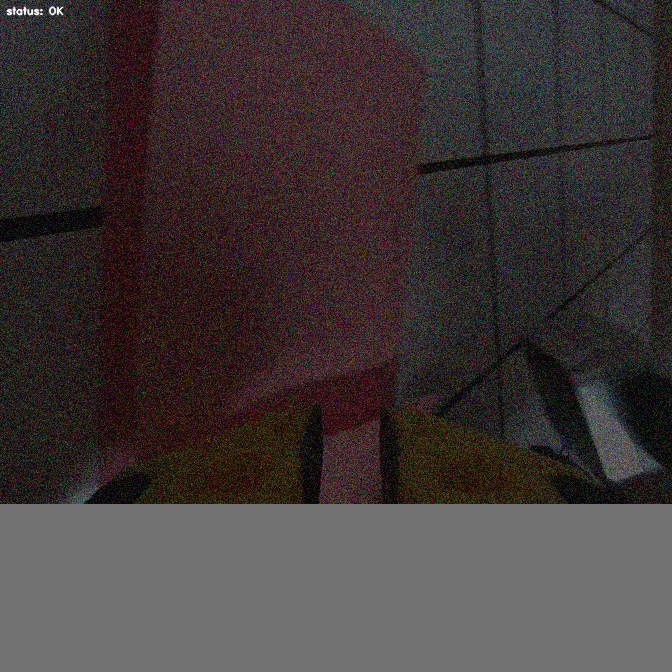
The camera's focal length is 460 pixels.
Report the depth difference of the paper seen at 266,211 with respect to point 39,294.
The paper seen at 266,211 is 3.6 cm farther back.
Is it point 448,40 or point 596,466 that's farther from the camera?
That's point 448,40.
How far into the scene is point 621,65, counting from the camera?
Its depth is about 37.8 cm.
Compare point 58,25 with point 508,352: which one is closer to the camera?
Going with point 58,25.
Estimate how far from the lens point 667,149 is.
Somewhere near 51.8 cm.
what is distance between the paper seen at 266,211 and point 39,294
5.5 cm or so.
